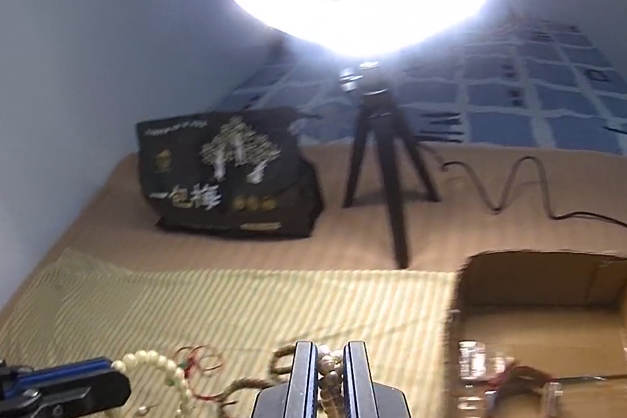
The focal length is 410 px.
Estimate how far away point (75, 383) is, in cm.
14.1
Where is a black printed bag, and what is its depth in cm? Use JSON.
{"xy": [218, 172], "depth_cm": 45.9}
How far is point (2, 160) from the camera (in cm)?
46.3
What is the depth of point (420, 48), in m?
0.983
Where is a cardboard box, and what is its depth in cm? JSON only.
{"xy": [556, 312], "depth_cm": 31.9}
